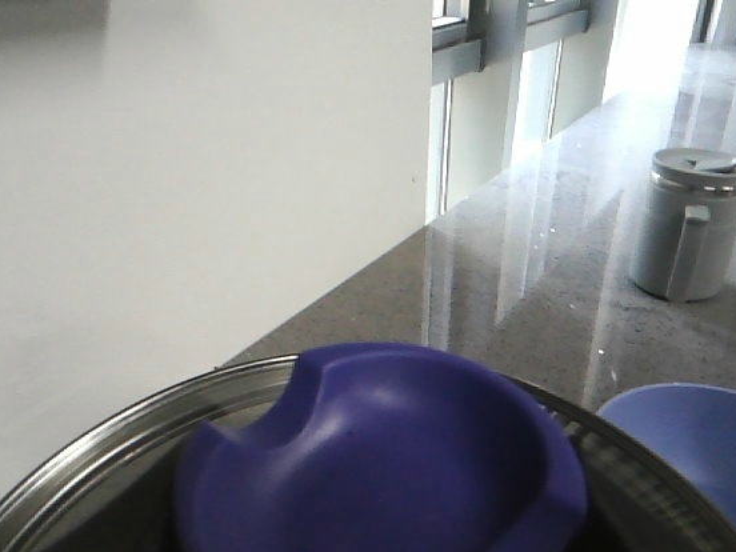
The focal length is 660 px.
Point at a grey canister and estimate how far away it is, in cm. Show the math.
Pixel: (696, 192)
Endpoints: (674, 300), (706, 149)
Apparent size = sqrt((706 - 674)**2 + (300 - 149)**2) = 154 px
Actual size ~ 14.6 cm
Distance from the camera = focal length * actual size / apparent size = 660 * 14.6 / 154 = 62.6 cm
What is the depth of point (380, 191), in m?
0.676
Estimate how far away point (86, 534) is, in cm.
7.2
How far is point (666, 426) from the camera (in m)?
0.406
